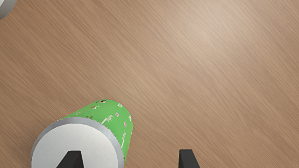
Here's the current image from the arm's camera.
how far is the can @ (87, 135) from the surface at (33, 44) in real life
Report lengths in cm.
Roughly 17.6 centimeters
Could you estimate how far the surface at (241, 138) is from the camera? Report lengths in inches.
Roughly 9.9 inches
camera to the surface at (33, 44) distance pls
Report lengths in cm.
Roughly 23.7 centimeters
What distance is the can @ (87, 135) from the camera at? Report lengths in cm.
Roughly 13.4 centimeters
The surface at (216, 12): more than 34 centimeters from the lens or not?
No
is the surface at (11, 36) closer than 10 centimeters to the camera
No
